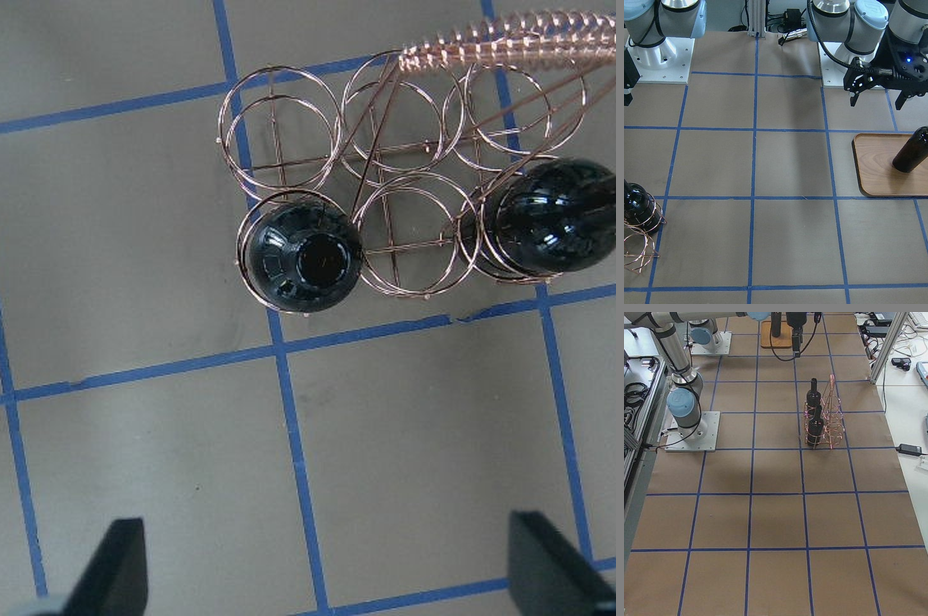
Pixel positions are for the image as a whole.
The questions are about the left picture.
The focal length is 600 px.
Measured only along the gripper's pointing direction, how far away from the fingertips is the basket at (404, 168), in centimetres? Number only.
39.0
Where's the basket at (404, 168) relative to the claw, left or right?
right
